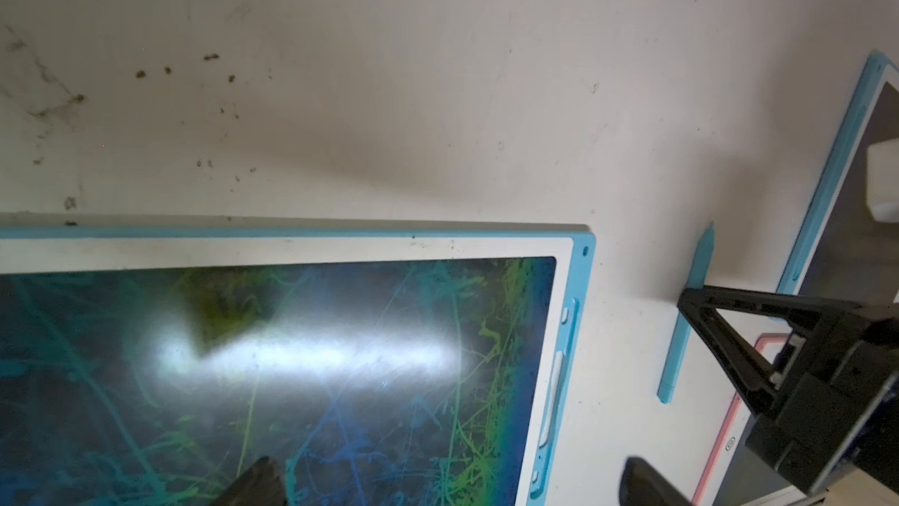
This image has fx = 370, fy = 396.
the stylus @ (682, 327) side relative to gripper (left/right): right
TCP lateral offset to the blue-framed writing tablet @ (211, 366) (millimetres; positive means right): -83
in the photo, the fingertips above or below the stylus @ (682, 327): below
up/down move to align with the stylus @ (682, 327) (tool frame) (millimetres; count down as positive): 59
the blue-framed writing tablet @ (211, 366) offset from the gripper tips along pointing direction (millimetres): 38
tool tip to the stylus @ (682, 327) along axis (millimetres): 142
